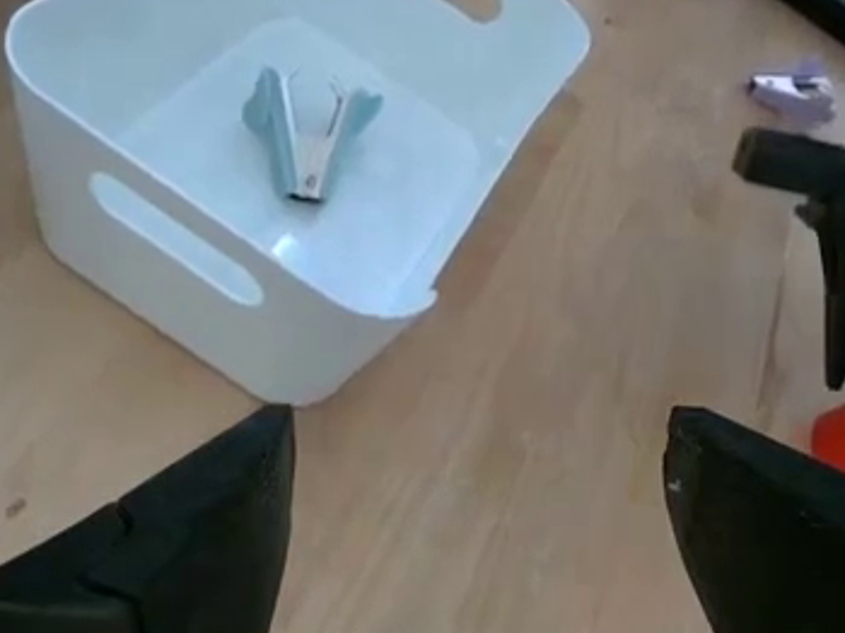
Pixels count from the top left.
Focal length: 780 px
fingertip-to-stapler remover at column 310, row 175 lateral offset	left: 1.8 inches
the stapler remover at column 310, row 175 distance from viewpoint	11.9 inches
